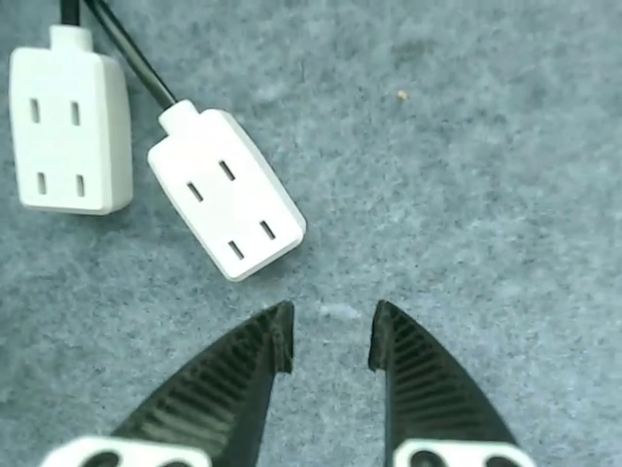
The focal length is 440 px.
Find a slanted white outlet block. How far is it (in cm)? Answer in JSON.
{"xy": [224, 192], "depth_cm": 13.3}
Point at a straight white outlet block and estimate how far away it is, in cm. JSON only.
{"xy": [71, 122], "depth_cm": 13.2}
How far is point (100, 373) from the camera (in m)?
0.173
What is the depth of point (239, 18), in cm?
14.0
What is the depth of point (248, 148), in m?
0.133
